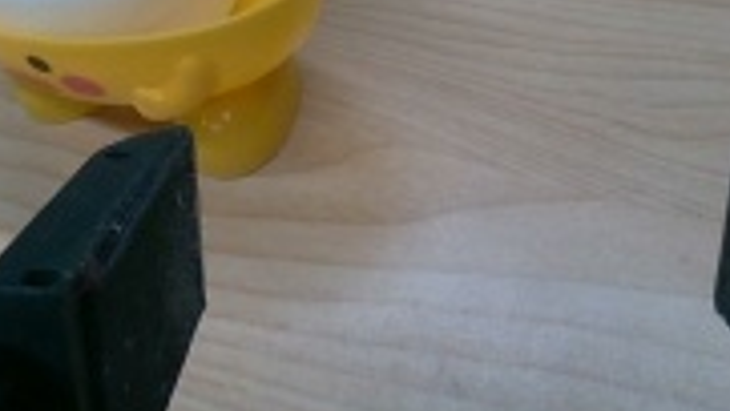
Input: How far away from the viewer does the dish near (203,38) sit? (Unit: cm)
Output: Roughly 18.0 cm.
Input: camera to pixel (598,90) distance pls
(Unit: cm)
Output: Roughly 22.0 cm.
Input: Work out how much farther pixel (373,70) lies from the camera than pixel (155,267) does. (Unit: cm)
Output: Roughly 15.3 cm.
